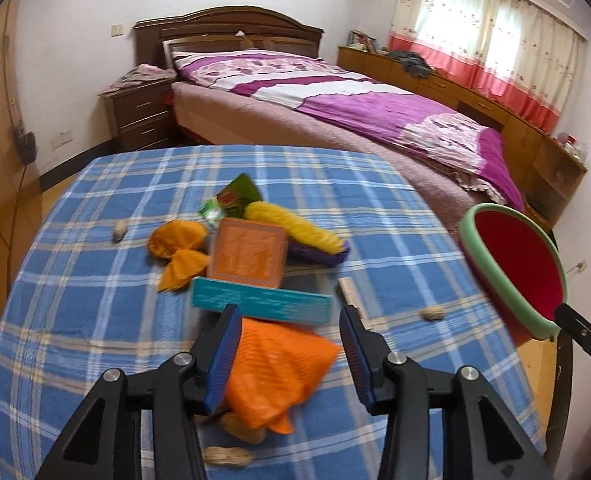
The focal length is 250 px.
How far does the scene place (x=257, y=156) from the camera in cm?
38.3

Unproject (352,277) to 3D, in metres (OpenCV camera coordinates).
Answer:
(0.054, 0.035, 0.234)

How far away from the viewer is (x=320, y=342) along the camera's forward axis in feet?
0.468

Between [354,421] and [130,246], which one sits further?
[130,246]

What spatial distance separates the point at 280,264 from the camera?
6.66 inches

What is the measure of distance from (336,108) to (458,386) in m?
0.987

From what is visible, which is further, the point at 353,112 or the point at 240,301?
the point at 353,112

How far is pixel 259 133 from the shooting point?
1.000m

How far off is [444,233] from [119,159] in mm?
532

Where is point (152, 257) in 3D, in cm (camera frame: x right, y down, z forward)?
(-13.9, 1.6, 21.7)

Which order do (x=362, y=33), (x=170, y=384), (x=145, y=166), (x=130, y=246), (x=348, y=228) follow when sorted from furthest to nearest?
(x=362, y=33) → (x=145, y=166) → (x=348, y=228) → (x=130, y=246) → (x=170, y=384)

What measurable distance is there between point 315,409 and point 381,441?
56 millimetres

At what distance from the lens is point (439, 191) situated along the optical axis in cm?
64.7

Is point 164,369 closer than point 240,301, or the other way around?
point 164,369

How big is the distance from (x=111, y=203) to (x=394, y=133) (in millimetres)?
809

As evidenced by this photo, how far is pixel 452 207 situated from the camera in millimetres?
632

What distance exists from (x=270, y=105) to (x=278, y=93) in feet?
0.346

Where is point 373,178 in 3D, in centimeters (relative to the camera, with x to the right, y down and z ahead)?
(12.5, -10.0, 38.6)

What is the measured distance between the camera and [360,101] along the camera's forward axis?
106.8 cm

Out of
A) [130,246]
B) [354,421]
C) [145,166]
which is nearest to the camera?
[354,421]

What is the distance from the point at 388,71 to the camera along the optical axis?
8.069ft

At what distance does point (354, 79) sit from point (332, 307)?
208.2 centimetres

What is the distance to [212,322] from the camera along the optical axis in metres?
0.182
